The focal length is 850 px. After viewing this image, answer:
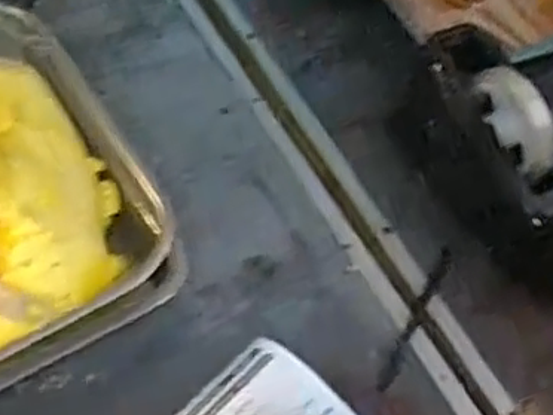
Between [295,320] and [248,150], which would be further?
[248,150]

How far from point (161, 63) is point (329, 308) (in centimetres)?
26.9

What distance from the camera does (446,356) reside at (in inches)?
22.88

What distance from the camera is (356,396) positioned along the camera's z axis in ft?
1.86

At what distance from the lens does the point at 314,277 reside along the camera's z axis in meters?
0.61

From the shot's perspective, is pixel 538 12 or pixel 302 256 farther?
pixel 538 12

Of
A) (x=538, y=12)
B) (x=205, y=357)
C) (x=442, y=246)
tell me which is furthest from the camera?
(x=538, y=12)

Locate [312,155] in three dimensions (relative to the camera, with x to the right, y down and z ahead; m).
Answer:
(0.029, -0.042, 0.685)

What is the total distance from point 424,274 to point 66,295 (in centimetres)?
25.8

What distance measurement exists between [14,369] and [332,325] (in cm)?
21.1

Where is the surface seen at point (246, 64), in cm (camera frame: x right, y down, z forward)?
(-2.6, -12.1, 72.1)

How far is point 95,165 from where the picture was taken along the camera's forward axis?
0.61 m

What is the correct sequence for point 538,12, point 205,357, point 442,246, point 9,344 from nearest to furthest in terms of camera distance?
point 9,344 < point 205,357 < point 442,246 < point 538,12

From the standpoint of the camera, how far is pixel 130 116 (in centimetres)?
69.3

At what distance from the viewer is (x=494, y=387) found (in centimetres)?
57.4

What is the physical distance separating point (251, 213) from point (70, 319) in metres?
0.16

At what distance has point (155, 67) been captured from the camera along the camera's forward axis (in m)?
0.72

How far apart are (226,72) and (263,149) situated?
91 millimetres

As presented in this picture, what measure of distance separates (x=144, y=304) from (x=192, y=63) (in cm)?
25.0

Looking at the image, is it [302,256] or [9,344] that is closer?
[9,344]

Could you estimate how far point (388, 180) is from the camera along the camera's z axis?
0.66m

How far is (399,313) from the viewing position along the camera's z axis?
594mm

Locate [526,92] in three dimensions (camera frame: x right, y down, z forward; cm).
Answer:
(17.3, -7.9, 58.0)
